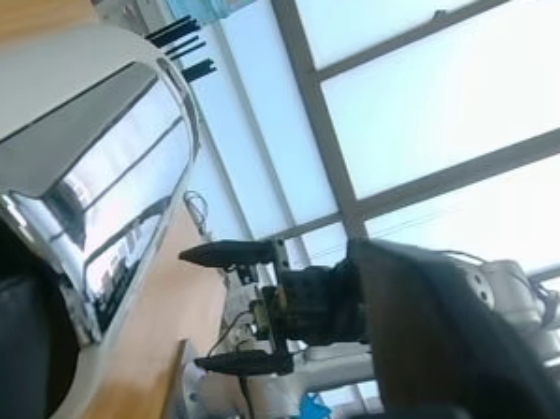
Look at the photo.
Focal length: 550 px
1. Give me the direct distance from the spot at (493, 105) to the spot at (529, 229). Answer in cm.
59.8 cm.
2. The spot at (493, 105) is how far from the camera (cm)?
257.8 cm.
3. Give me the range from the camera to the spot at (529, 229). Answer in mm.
2753 mm.
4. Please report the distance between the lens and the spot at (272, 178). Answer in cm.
263.2 cm.
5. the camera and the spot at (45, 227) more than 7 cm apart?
Yes.
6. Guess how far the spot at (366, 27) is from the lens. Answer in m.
2.473 m.
